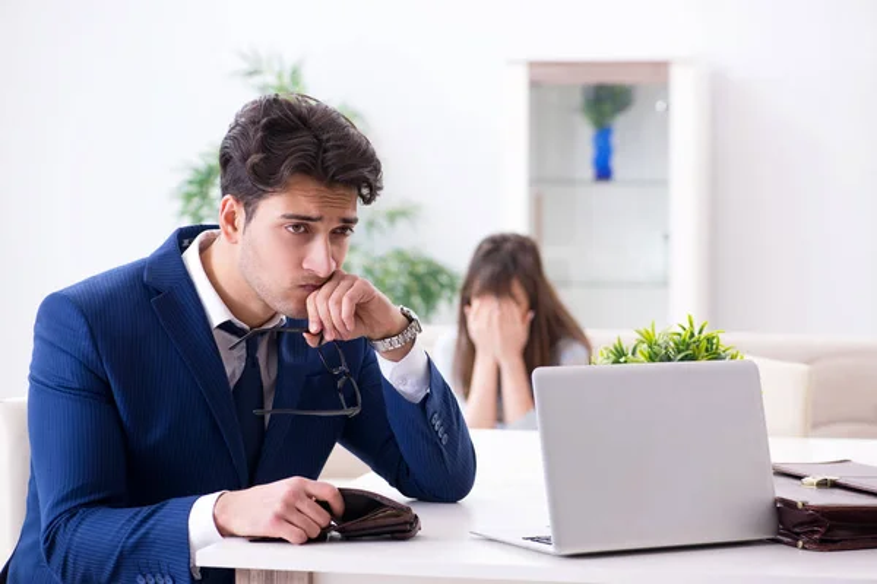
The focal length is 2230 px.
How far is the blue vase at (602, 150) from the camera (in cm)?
731.9
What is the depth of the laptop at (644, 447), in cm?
260.6
